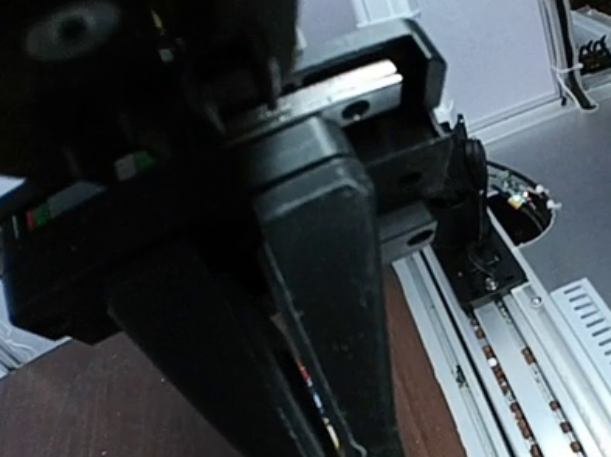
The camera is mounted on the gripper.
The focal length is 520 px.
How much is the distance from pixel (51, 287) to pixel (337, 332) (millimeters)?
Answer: 51 millimeters
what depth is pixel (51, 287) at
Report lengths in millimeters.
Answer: 86 millimeters
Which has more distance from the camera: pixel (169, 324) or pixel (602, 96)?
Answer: pixel (602, 96)
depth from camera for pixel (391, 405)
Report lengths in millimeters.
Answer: 82 millimeters
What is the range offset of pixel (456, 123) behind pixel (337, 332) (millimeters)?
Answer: 363 millimeters
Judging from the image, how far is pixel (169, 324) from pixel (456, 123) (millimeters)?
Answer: 408 millimeters
